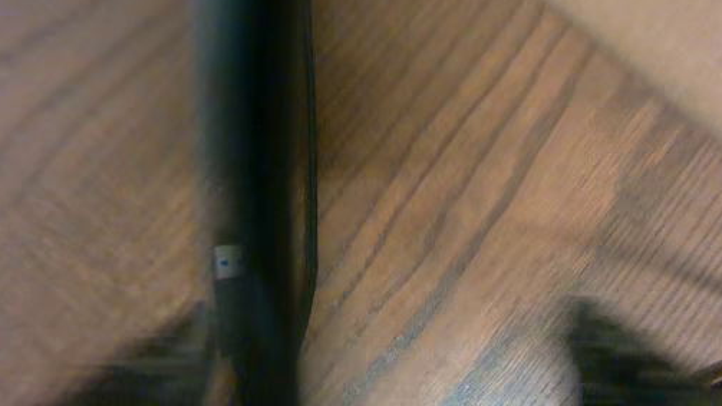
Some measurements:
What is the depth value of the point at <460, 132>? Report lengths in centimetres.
It's about 18.8 centimetres away.
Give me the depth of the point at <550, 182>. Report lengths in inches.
I'd say 7.3 inches.
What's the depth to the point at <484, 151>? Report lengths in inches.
Roughly 7.4 inches from the viewpoint.
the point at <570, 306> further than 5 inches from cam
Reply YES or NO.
YES.
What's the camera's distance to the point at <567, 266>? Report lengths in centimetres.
I'd say 18.3 centimetres.
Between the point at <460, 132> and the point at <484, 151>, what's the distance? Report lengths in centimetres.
Approximately 1.2 centimetres.
